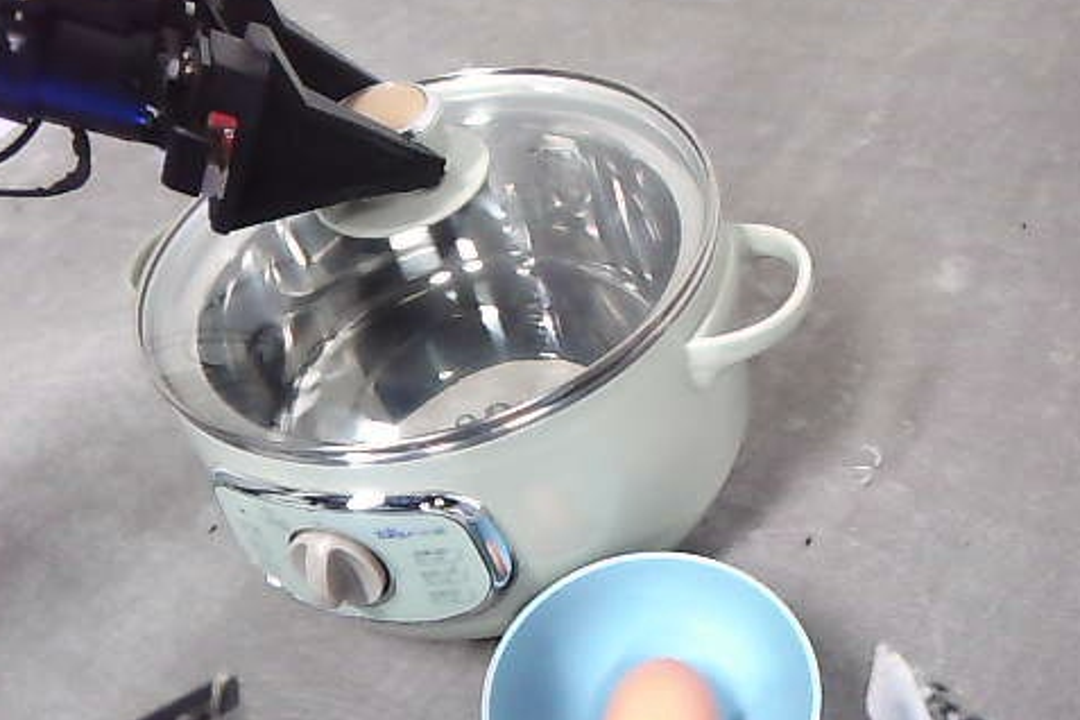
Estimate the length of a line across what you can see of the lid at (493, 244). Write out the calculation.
Real size ≈ 22.8 cm
Opposite edges: (182, 410), (690, 141)
Apparent size = √((690 − 182)² + (410 − 141)²) = 575 px
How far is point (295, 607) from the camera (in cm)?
48.6
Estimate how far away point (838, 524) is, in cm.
46.1
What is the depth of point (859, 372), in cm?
51.5
